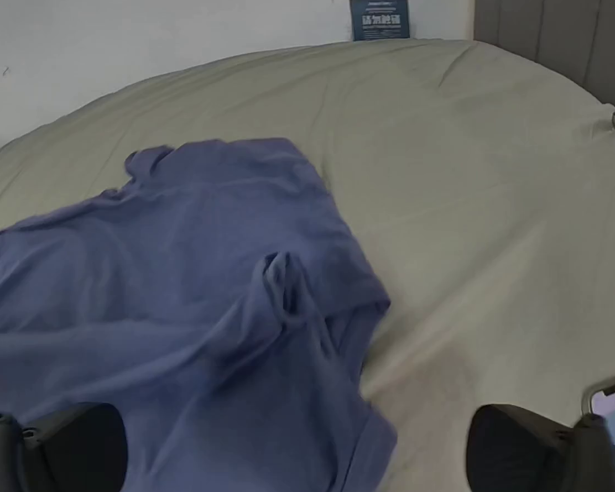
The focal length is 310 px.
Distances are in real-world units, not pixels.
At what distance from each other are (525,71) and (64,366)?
0.80 metres

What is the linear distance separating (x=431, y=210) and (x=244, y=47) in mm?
850

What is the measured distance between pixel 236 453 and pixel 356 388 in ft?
0.27

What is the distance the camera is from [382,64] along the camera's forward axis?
52.6 centimetres

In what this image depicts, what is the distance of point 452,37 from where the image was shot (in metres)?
0.81

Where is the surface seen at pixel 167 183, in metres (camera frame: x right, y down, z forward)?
(-0.156, -0.072, 0.326)

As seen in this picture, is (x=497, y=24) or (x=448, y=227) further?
(x=497, y=24)

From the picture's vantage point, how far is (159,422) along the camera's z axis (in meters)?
0.17

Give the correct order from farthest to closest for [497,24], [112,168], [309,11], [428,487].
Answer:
[309,11] → [497,24] → [112,168] → [428,487]

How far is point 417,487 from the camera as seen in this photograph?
135mm

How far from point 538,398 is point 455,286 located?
10.0 centimetres

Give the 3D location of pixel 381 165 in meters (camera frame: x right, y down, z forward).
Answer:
(0.076, -0.082, 0.309)

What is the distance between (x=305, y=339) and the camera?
7.67 inches

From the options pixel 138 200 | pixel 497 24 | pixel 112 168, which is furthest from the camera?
pixel 497 24

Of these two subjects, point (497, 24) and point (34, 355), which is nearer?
point (34, 355)

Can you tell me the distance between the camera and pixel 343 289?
0.708 ft

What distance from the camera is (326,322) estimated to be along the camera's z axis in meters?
0.20

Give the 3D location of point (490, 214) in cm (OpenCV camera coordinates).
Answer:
(16.1, -2.9, 24.8)

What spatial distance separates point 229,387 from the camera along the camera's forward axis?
0.591ft

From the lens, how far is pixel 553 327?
0.588 ft

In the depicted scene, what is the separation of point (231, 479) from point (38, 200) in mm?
511

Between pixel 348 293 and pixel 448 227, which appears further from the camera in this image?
pixel 448 227

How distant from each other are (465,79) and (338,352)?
498mm
